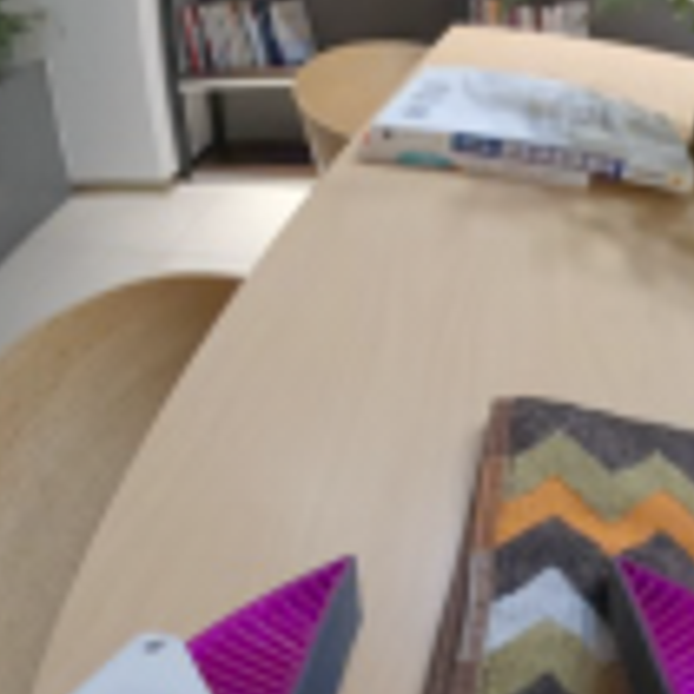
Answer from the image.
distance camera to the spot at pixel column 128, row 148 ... 213 centimeters
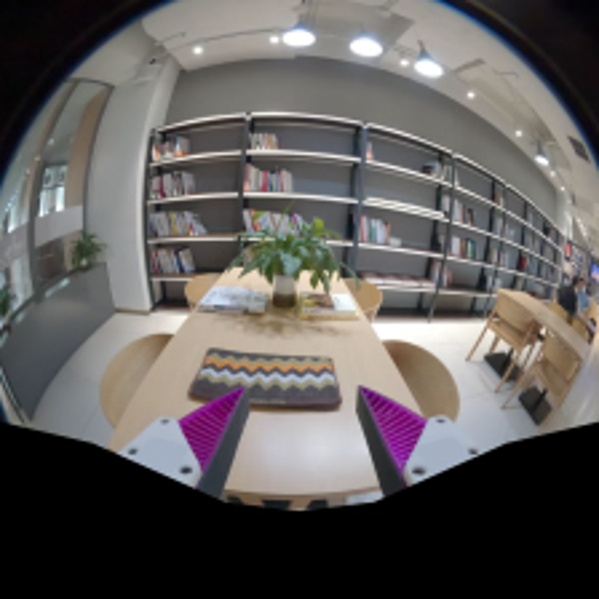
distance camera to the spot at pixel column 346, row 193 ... 220 centimeters
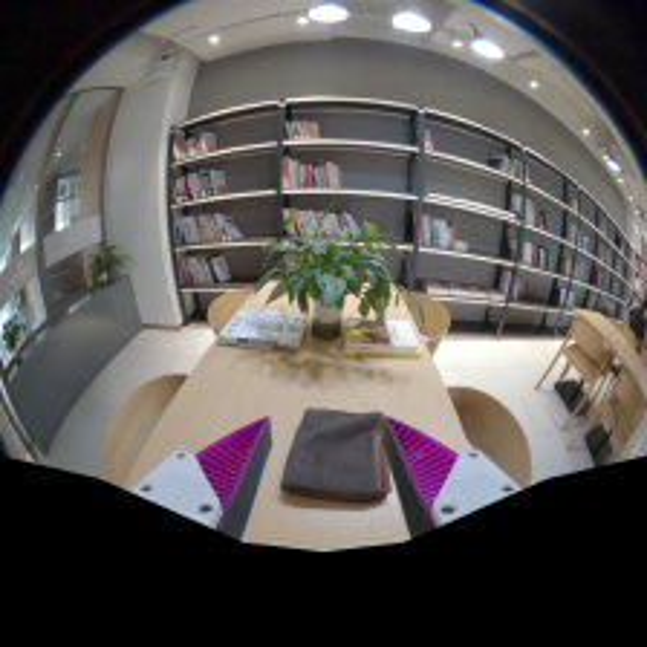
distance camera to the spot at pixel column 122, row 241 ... 186 centimeters
